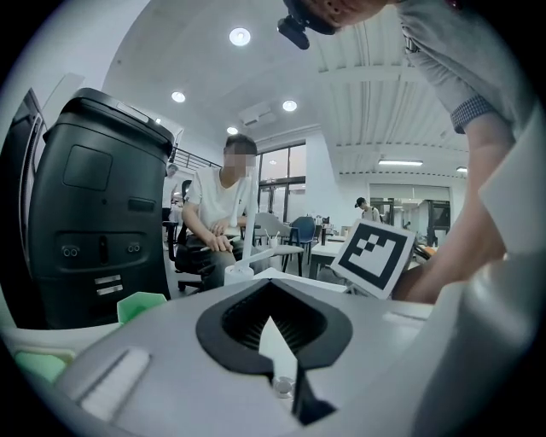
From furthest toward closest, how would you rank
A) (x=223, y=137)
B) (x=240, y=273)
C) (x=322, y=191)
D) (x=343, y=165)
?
(x=223, y=137)
(x=322, y=191)
(x=343, y=165)
(x=240, y=273)

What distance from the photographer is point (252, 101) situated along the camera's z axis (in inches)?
140.59

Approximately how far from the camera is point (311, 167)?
4692 mm

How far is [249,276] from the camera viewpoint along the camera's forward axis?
216 millimetres

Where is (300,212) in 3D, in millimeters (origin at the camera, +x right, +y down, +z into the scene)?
(1258, -199, 5250)

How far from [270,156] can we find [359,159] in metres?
4.058

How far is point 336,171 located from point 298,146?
256.9 centimetres

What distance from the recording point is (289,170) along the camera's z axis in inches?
215.83

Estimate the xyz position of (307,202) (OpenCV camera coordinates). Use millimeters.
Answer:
(1400, -568, 4726)

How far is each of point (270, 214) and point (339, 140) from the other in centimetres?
246.8

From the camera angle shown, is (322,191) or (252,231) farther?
(322,191)

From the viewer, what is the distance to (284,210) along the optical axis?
222.80 inches

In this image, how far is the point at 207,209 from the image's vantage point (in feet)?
2.347

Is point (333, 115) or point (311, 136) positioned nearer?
point (333, 115)

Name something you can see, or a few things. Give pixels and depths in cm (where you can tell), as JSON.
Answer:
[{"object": "person", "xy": [218, 212], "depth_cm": 75.3}, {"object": "tall black cabinet", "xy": [95, 212]}]

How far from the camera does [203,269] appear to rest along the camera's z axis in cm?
47.5

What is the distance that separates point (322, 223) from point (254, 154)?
3811mm

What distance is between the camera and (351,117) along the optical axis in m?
1.690
